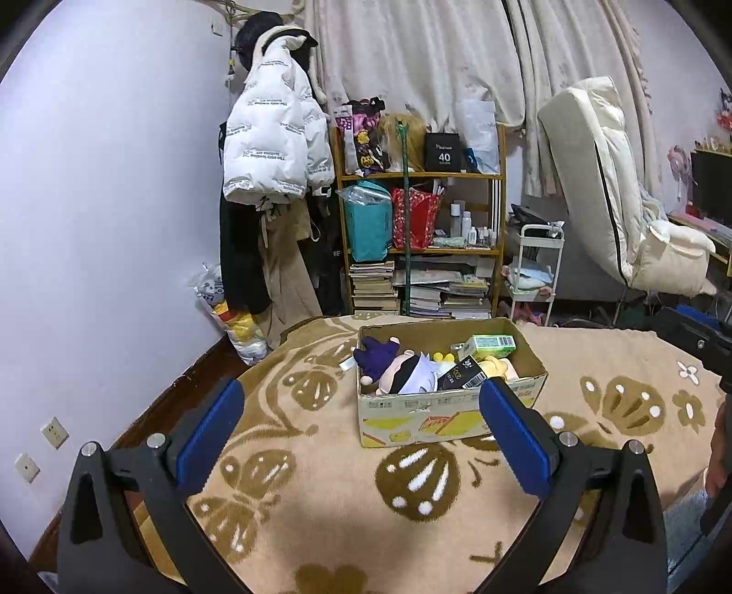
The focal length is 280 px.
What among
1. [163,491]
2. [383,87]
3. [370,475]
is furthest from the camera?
[383,87]

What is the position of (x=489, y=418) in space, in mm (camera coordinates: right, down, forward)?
(49, 47, 95)

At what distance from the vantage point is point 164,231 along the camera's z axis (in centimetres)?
88.9

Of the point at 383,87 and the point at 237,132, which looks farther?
the point at 383,87

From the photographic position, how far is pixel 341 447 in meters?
0.348

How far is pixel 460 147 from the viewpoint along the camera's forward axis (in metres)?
0.992

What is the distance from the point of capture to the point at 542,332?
0.554 metres

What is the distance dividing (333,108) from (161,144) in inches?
30.61

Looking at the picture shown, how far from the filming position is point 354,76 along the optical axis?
3.360 feet

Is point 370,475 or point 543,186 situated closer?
point 370,475

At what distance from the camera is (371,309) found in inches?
50.61

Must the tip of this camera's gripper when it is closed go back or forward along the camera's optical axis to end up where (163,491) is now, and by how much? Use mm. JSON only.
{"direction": "back", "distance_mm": 88}

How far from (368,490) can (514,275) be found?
991 millimetres

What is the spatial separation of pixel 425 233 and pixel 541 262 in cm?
60.8

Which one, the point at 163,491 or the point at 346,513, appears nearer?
the point at 163,491

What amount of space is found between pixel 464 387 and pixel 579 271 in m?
1.459

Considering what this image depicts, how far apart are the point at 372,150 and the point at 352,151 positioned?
86mm

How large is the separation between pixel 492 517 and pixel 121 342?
3.731 feet

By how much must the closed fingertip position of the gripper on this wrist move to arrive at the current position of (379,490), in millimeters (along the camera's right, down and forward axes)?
(21, 200, 154)

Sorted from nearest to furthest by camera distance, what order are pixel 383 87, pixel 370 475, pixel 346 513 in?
pixel 346 513 < pixel 370 475 < pixel 383 87

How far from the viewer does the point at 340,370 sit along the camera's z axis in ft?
1.679

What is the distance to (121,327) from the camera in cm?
72.8

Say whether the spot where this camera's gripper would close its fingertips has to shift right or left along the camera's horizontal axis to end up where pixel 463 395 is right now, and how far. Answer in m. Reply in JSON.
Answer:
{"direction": "right", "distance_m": 0.114}

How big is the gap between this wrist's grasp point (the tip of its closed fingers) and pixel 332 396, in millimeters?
346

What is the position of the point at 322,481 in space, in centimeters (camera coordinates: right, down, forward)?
(-5.0, 23.2, 30.0)

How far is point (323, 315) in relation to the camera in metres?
1.287

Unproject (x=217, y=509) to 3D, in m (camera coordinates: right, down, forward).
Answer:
(-0.184, 0.270, 0.248)
